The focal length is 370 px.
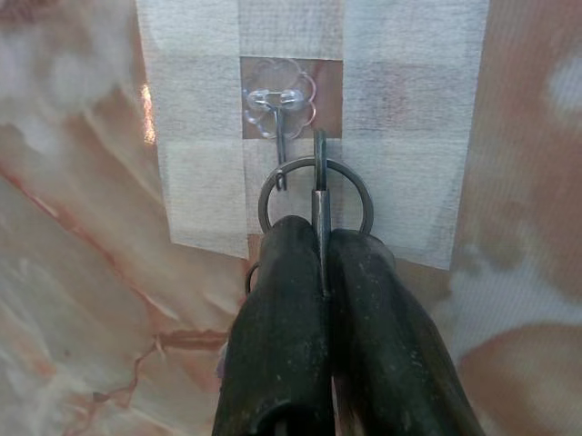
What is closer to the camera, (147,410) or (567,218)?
(567,218)

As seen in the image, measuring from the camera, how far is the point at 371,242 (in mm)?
95

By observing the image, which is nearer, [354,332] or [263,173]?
[354,332]

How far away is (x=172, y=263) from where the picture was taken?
6.05 inches

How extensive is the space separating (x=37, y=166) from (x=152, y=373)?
0.116 meters

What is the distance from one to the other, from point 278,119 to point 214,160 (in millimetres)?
28

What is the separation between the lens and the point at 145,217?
0.483 feet

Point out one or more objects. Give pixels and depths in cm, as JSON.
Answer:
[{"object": "hook", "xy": [277, 113], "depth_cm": 11.2}]

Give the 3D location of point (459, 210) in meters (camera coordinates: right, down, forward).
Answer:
(0.049, -0.002, 0.107)

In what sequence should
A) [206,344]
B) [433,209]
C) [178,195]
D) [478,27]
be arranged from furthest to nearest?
1. [206,344]
2. [178,195]
3. [433,209]
4. [478,27]

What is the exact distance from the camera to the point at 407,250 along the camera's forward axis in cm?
11.7

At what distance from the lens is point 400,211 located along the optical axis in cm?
11.2

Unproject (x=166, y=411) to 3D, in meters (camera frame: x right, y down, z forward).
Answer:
(-0.070, 0.107, 0.205)

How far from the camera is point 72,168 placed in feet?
0.491

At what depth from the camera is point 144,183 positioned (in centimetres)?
14.0

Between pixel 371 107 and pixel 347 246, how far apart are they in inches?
1.60

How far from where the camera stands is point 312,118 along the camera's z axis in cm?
10.9

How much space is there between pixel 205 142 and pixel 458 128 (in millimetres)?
78
